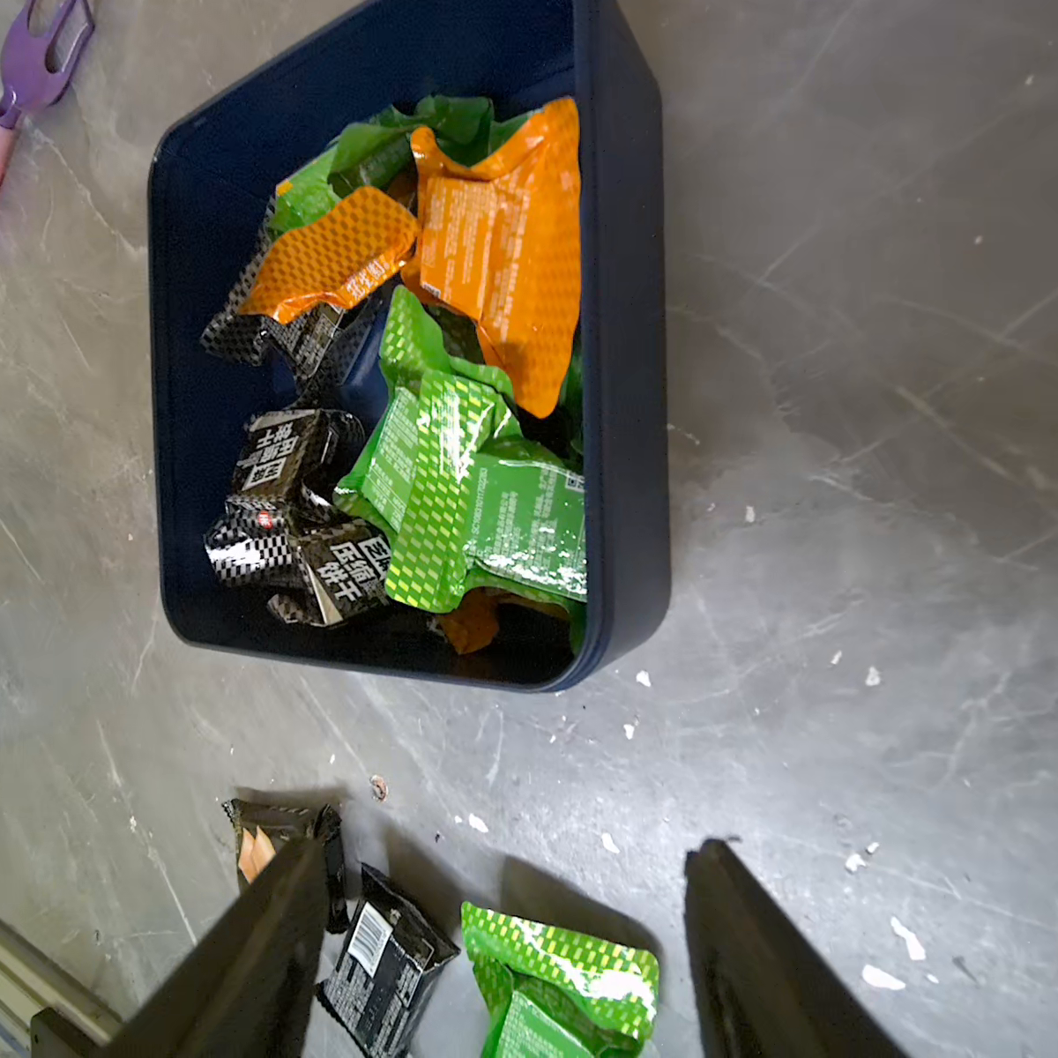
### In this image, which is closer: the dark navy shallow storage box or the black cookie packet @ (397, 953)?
the dark navy shallow storage box

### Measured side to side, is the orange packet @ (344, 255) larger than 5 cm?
nope

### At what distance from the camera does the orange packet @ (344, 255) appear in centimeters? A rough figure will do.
20 cm

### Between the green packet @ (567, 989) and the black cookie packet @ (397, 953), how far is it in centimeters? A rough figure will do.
7 cm

